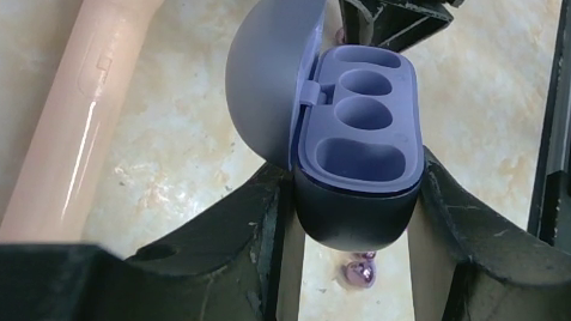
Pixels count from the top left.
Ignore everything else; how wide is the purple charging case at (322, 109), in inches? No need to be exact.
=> 2 inches
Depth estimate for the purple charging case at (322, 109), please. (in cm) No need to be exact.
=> 12 centimetres
